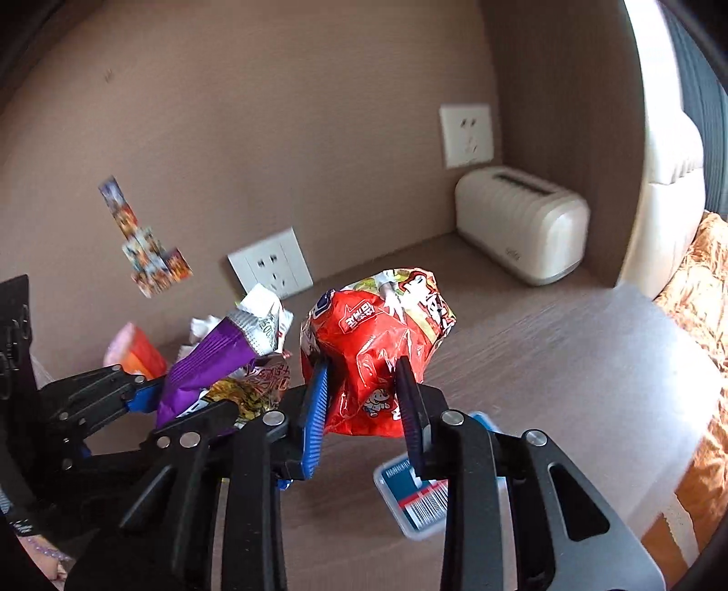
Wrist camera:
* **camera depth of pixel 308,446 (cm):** 7.2
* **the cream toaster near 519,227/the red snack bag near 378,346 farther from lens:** cream toaster
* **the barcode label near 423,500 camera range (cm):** 12.7
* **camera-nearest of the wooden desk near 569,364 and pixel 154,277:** wooden desk near 569,364
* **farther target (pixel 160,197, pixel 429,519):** pixel 160,197
